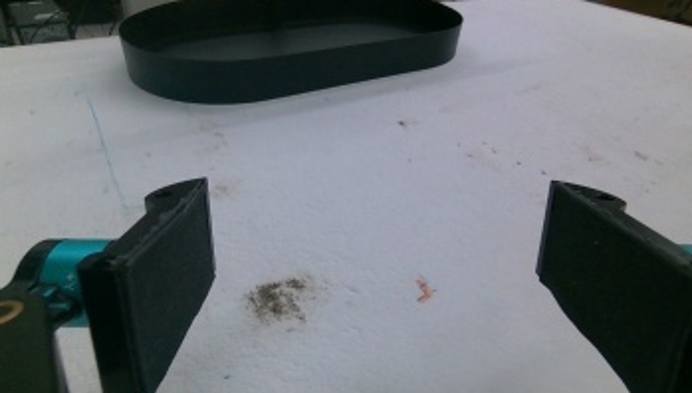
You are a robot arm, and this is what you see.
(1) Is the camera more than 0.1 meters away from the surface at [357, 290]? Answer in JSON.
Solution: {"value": true}
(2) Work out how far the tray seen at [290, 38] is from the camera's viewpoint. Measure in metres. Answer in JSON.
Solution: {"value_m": 0.400}
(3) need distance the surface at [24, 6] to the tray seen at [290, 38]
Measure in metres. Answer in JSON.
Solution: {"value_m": 1.599}
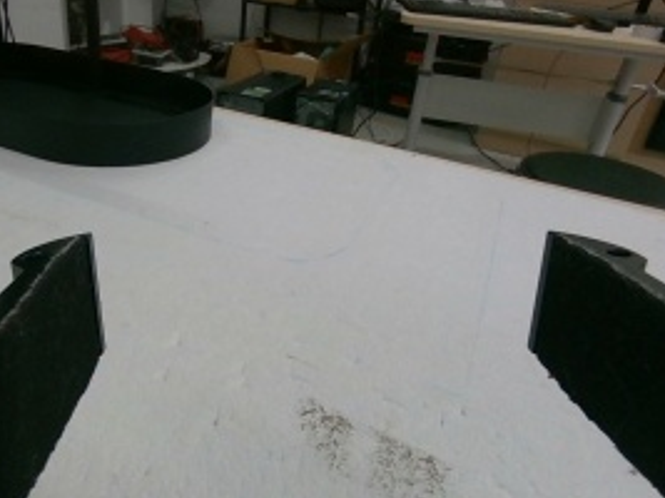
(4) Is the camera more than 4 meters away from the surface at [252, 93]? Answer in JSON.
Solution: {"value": false}
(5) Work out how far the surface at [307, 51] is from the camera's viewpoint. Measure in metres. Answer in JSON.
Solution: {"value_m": 2.775}
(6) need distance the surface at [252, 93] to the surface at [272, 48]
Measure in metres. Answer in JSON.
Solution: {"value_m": 1.272}
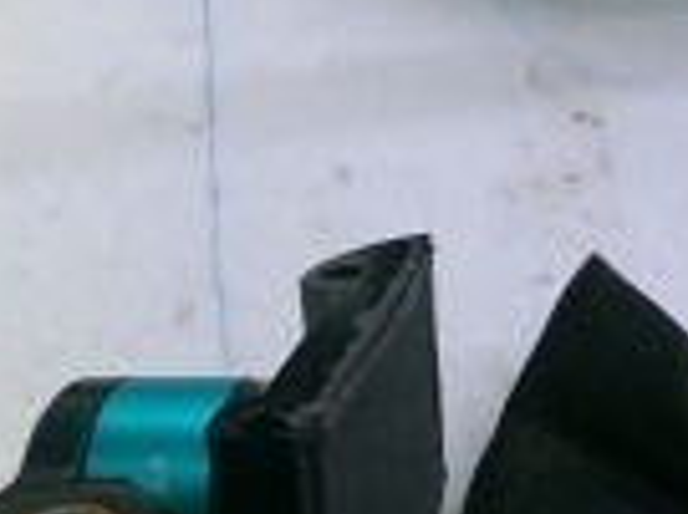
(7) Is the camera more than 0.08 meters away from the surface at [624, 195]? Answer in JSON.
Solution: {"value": true}
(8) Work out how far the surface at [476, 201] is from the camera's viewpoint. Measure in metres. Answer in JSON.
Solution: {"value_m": 0.174}
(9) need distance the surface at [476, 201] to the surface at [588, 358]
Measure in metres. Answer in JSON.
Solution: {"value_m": 0.055}
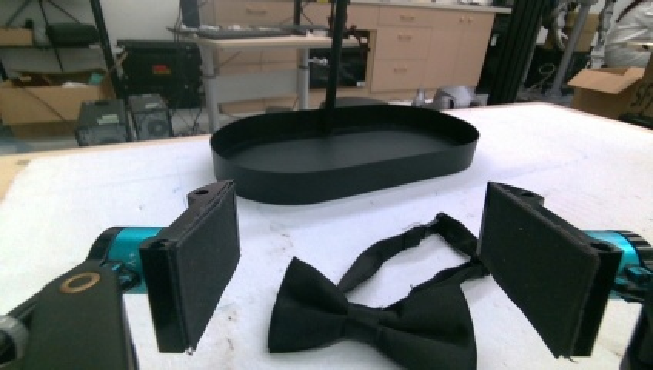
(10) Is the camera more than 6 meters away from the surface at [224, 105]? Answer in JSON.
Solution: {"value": false}
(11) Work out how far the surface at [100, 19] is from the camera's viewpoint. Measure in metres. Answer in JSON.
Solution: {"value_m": 2.303}
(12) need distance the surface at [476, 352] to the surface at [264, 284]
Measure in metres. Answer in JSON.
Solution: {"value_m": 0.117}
